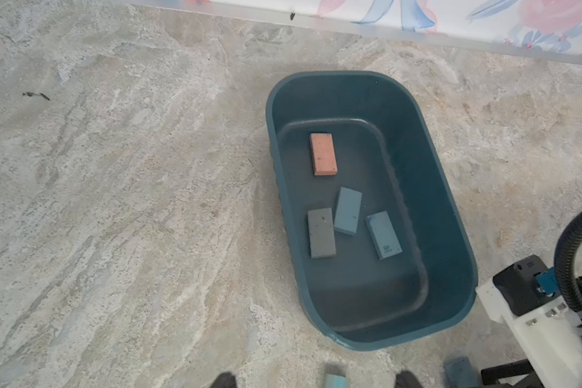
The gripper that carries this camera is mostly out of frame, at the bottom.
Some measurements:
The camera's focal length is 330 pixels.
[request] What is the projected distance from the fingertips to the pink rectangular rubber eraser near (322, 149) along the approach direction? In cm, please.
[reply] 28.0cm
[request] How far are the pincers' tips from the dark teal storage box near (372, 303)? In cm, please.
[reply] 23.9cm
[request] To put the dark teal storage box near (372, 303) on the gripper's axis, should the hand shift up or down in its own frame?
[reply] down
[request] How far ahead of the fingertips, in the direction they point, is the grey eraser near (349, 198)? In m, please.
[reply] 0.246m
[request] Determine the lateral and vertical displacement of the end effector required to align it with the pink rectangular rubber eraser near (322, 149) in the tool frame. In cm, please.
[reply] right: 0.5cm and down: 3.2cm
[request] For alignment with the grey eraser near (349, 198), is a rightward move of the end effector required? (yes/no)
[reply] yes
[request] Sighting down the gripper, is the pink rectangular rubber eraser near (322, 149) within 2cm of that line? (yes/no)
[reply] no
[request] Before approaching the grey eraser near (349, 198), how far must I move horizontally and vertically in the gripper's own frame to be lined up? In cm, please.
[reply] right: 3.2cm and down: 7.1cm
